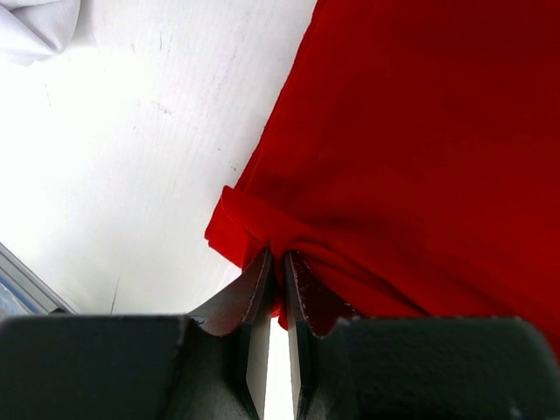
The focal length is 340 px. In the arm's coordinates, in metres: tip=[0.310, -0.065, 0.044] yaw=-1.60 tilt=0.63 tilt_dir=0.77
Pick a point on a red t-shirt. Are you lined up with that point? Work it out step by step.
Red t-shirt: at (411, 149)
Where the gripper would land if lowered straight down: (268, 255)
Offset right in the image ≈ 0.048 m
Offset up in the image ≈ 0.045 m
Image right, in the arm's axes = (cos(yaw), sin(yaw)) = (cos(-1.60), sin(-1.60)) = (-0.029, -1.000)
Image up, in the arm's axes = (-sin(yaw), cos(yaw)) = (1.000, -0.029)
Move = offset right × image right + offset up × image up = 0.048 × (-0.029, -1.000) + 0.045 × (1.000, -0.029) = (0.044, -0.049) m
Goal = tip + move = (0.310, -0.065) + (0.044, -0.049) = (0.354, -0.114) m
Distance to move = √(0.044² + (-0.049)²) = 0.066 m
Lined up (within 0.02 m)? 0.066 ≥ 0.02, so no
